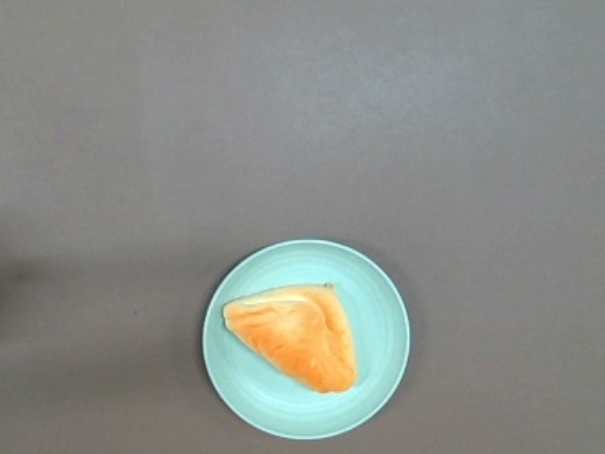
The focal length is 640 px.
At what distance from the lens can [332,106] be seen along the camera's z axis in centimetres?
60.9

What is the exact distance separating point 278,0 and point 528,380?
446 mm

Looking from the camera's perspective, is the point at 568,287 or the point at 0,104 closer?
the point at 0,104

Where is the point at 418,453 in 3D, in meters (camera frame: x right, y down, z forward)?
(0.119, 0.233, 0.649)

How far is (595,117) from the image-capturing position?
2.064 feet

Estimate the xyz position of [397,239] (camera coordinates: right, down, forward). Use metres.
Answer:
(0.091, 0.013, 0.625)

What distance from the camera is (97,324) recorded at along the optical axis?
2.006 feet

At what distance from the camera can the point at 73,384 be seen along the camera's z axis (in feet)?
2.018

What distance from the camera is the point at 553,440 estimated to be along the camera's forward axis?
2.160 ft

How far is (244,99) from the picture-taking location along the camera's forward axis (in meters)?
0.602

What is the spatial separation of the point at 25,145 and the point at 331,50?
303 mm

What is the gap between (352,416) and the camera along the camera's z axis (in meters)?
0.623

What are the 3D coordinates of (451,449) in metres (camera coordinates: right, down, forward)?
(0.152, 0.229, 0.651)

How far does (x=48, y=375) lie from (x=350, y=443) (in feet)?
1.032

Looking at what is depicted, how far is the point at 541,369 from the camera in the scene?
0.650m

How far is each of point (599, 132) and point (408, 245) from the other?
21.0 cm

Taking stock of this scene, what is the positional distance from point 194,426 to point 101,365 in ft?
0.371

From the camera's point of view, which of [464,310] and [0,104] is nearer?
[0,104]

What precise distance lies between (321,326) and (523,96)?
290 millimetres

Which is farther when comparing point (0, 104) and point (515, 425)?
point (515, 425)

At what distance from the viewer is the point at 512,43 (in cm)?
61.6
